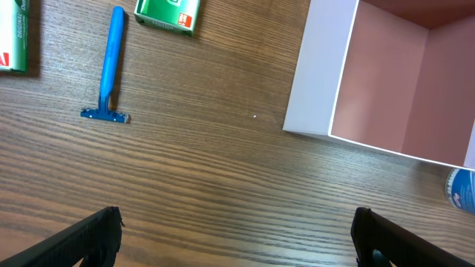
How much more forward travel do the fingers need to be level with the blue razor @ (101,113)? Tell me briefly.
Around 151 mm to go.
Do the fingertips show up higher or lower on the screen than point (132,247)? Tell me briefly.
The fingertips are higher in the image.
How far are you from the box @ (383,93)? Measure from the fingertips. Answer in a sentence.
The box @ (383,93) is 320 mm away.
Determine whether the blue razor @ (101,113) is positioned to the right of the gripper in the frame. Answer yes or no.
No.
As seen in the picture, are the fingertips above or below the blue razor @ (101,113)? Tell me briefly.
In the picture, the fingertips are below the blue razor @ (101,113).
